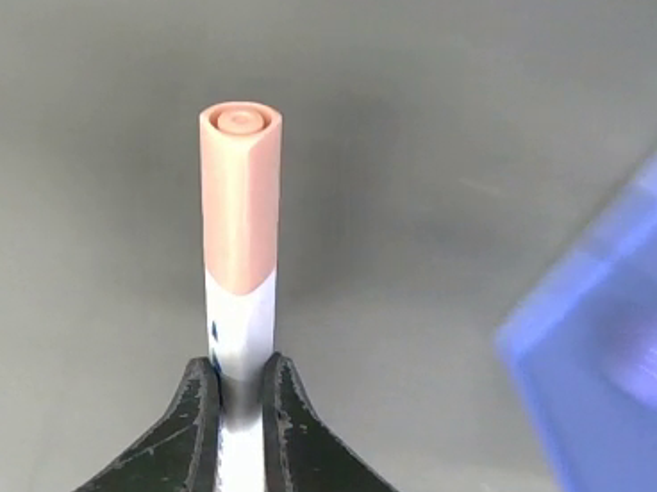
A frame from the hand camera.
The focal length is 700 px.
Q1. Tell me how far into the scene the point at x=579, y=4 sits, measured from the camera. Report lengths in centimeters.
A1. 13.2

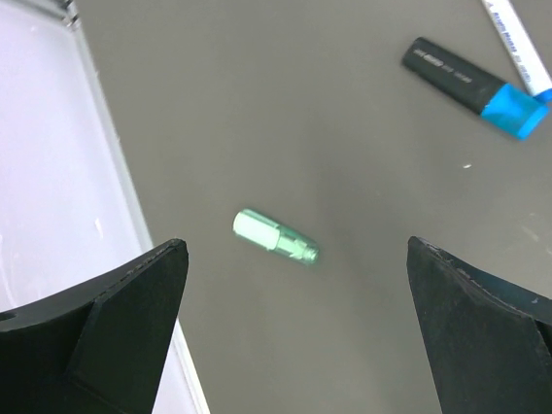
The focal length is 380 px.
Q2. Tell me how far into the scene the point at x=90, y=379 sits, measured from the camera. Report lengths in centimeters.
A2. 8.5

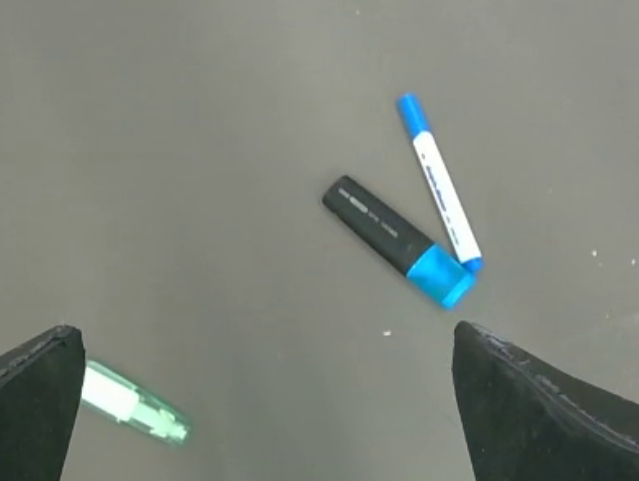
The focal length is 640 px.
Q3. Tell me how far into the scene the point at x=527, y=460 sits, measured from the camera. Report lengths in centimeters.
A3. 10.7

